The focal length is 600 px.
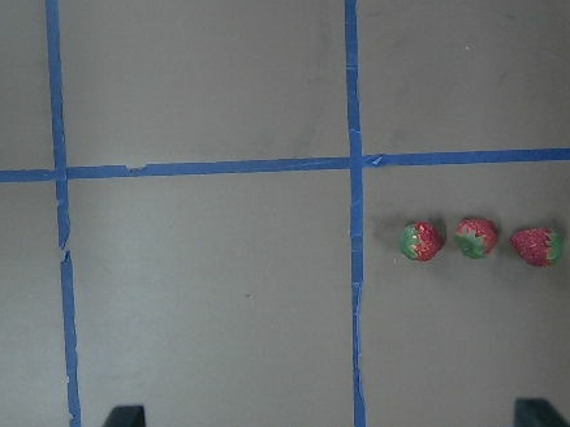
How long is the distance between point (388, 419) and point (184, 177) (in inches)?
10.61

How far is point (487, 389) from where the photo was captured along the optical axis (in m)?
0.522

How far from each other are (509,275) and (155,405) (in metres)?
0.319

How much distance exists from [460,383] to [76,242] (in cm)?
34.5

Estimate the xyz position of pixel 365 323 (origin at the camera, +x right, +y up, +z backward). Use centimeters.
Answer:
(6.8, -9.3, -51.4)

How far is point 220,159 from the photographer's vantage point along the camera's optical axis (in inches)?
19.52

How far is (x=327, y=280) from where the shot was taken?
0.509 metres

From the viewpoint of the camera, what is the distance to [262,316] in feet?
1.677

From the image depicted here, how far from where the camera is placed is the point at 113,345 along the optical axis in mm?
511

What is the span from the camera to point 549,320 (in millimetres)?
516

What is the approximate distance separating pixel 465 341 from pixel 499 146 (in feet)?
0.548

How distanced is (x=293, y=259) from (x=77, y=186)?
0.618 ft

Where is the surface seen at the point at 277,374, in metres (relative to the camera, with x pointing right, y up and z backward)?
(-0.006, -0.136, -0.517)

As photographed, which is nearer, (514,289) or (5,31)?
(5,31)

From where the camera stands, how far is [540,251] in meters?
0.482

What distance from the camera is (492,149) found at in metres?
0.500

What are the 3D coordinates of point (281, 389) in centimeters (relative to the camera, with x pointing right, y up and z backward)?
(-0.3, -15.0, -51.8)

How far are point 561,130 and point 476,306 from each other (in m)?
0.162

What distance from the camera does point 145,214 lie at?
0.499 metres
